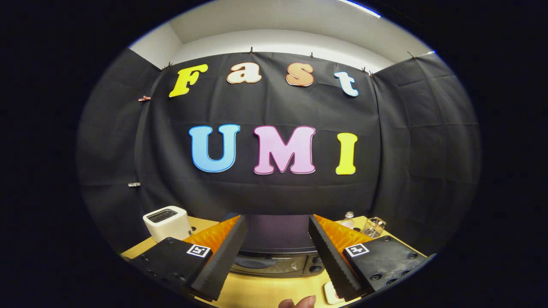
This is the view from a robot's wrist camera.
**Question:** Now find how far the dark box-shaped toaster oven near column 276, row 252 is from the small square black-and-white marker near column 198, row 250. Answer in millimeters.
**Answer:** 265 millimetres

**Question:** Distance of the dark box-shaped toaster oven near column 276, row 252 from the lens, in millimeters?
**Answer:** 252 millimetres

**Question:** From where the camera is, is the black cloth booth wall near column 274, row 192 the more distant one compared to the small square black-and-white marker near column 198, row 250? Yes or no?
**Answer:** yes

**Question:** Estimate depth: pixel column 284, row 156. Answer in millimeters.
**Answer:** 788 millimetres

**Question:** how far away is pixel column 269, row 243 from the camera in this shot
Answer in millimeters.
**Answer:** 289 millimetres

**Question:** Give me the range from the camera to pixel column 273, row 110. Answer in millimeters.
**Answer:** 786 millimetres

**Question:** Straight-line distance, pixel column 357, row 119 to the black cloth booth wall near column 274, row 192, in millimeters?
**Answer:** 804 millimetres

